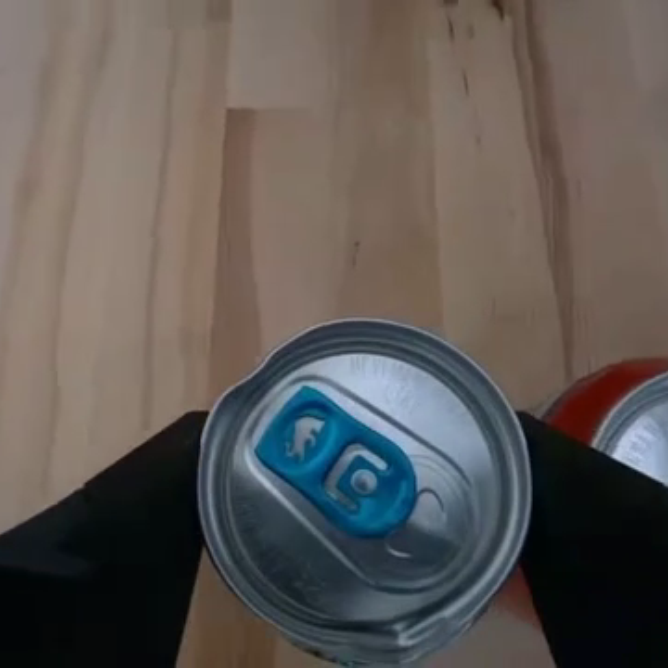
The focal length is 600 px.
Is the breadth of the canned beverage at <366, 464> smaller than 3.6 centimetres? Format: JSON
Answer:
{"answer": false}
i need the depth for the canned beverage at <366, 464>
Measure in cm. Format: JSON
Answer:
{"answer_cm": 8.9}
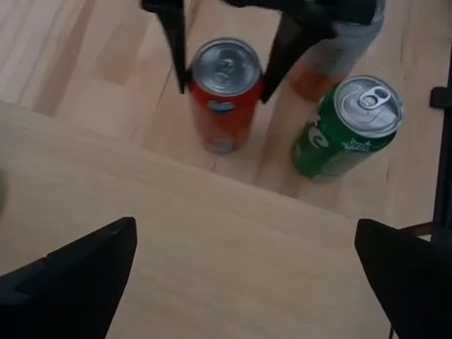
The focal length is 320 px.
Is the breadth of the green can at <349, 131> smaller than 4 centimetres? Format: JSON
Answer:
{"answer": false}
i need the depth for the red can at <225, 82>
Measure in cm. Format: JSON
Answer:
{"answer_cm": 24.2}
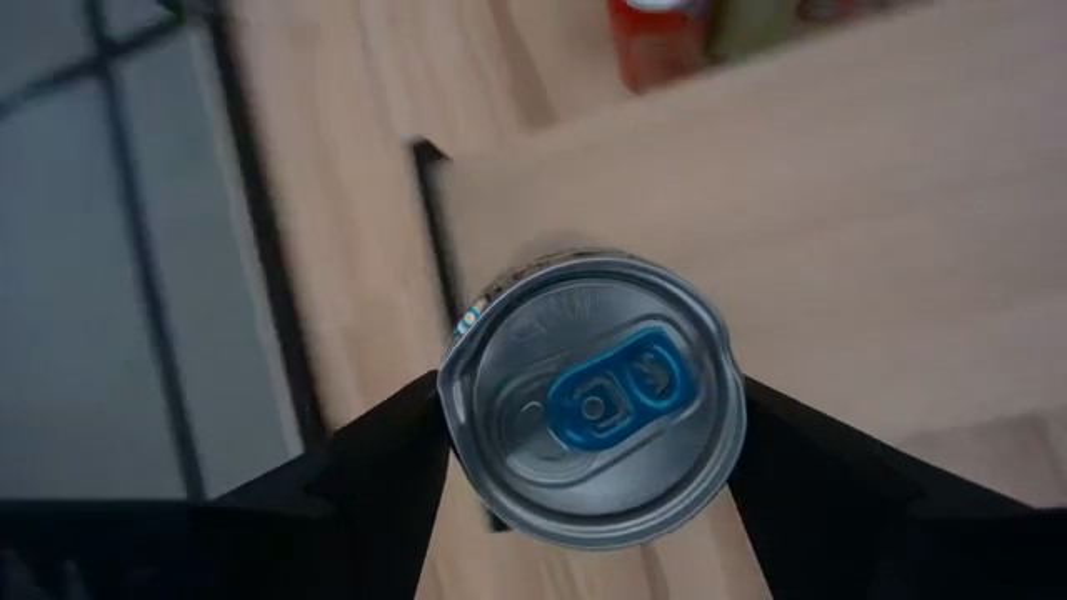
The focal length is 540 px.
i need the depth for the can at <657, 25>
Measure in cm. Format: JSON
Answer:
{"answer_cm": 31.3}
